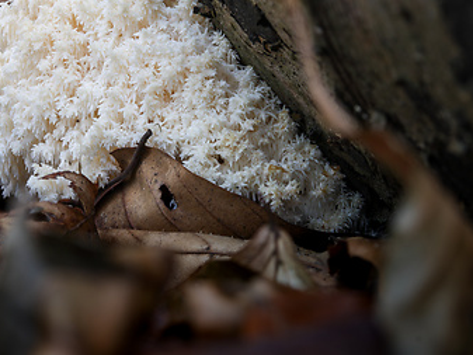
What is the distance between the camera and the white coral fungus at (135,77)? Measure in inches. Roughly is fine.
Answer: ~11 in.
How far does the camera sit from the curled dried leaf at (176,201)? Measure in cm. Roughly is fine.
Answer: ~27 cm.
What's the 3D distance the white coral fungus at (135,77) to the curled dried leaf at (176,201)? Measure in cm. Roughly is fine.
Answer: ~4 cm.
